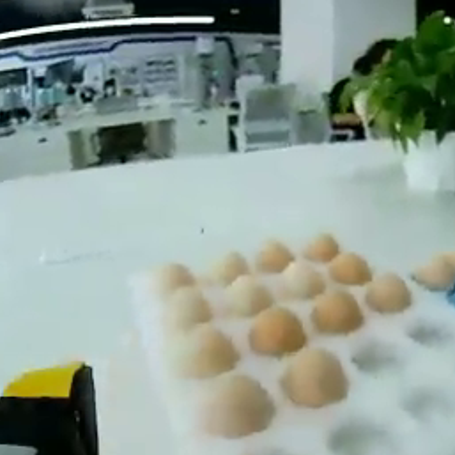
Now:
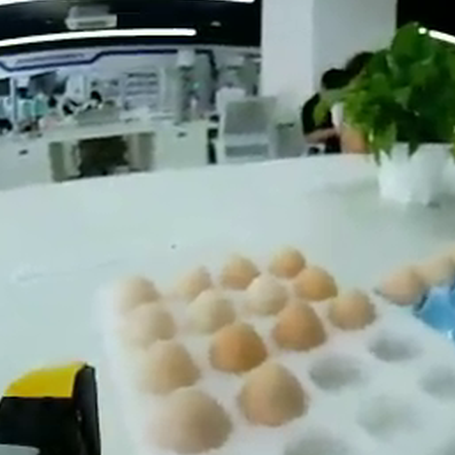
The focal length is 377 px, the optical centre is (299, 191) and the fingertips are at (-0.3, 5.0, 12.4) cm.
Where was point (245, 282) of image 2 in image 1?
[280, 266]
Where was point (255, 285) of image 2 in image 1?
[291, 270]
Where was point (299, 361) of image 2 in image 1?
[339, 345]
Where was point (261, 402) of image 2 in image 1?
[304, 385]
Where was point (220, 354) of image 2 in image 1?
[260, 338]
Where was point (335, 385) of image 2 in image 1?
[375, 368]
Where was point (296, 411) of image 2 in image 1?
[338, 394]
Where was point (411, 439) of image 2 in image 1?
[450, 422]
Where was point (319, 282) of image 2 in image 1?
[354, 267]
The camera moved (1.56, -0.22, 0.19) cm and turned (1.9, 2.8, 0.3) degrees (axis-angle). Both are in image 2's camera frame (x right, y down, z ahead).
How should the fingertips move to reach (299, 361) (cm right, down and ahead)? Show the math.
Match in image 1: (339, 345)
Lens distortion: too large to triangulate
Depth ≈ 24.1 cm
Right of the camera ≈ 0.0 cm
Down from the camera ≈ 11.7 cm
From the fingertips = (right, down, depth) − fingertips = (0.0, 11.7, 24.1) − (-0.3, 5.0, 12.4) = (0.3, 6.7, 11.7) cm
Would the fingertips close on that exact spot? no
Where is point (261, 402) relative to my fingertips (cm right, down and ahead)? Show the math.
Match in image 1: (304, 385)
Lens distortion: too large to triangulate
Depth ≈ 18.9 cm
Right of the camera ≈ -2.2 cm
Down from the camera ≈ 12.0 cm
From the fingertips = (right, down, depth) − fingertips = (-2.2, 12.0, 18.9) − (-0.3, 5.0, 12.4) = (-1.9, 7.0, 6.5) cm
Would the fingertips close on that exact spot? no
